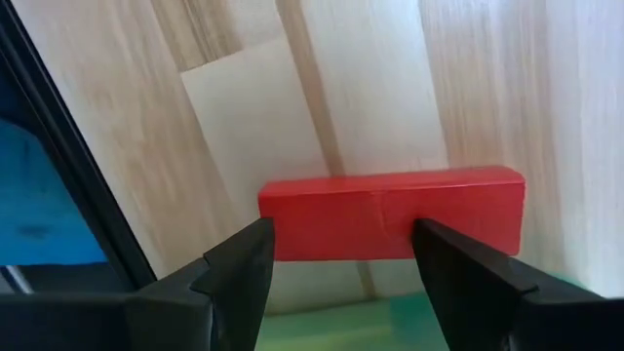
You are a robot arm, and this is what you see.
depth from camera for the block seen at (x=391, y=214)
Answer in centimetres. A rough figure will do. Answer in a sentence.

I'd say 11 centimeters.

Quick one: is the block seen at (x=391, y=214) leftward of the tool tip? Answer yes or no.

no

